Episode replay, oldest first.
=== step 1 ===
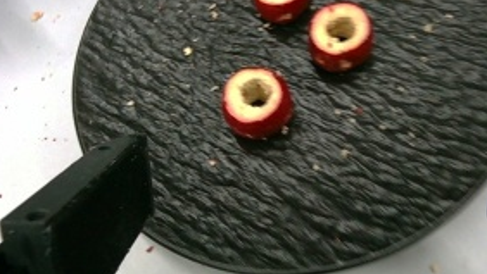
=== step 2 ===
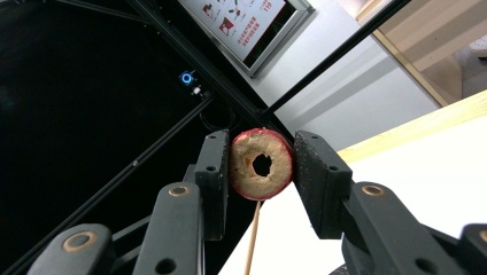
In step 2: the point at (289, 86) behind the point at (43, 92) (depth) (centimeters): 46.8
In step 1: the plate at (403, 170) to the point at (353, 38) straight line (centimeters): 5.9
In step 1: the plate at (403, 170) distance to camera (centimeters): 14.2
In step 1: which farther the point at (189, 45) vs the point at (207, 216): point at (189, 45)
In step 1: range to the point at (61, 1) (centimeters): 24.8
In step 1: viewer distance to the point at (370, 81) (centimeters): 16.5
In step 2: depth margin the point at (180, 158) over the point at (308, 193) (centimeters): 133.1
